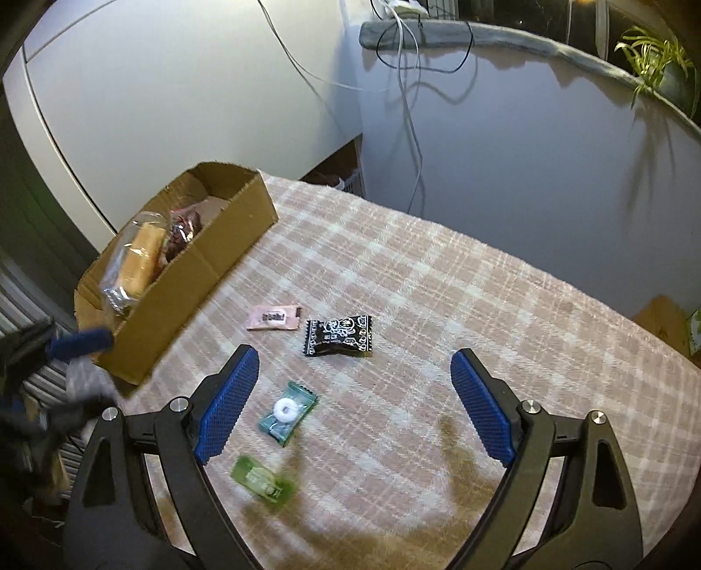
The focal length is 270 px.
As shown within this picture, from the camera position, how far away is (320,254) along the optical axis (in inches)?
9.97

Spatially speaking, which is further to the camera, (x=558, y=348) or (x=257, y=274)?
(x=257, y=274)

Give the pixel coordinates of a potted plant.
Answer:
(658,57)

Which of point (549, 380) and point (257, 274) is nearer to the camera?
point (549, 380)

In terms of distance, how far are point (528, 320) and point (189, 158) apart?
489 millimetres

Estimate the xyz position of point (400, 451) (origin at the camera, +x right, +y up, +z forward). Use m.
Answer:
(0.031, -0.112, 0.146)

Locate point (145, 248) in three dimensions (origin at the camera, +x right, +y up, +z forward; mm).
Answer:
(-196, 27, 200)

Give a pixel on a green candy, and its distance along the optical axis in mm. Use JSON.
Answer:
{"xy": [262, 478], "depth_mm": 137}

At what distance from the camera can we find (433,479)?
0.131 m

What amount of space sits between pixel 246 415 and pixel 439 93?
2.100 ft

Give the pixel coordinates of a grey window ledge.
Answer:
(504, 34)

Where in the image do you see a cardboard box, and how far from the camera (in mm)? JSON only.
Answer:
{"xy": [192, 272], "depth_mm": 216}

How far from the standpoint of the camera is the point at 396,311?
0.678 ft

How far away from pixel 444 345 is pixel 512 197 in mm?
525

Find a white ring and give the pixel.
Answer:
[286,412]

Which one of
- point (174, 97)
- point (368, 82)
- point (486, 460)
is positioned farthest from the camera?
point (368, 82)

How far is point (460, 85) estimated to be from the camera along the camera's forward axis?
1.383 feet

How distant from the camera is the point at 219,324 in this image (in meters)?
0.224

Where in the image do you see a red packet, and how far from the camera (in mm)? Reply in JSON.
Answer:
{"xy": [185, 228], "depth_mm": 225}

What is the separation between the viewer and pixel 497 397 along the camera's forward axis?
74mm

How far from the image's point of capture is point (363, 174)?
800 mm

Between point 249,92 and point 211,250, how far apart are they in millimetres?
335

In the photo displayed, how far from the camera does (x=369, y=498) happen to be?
0.129 m
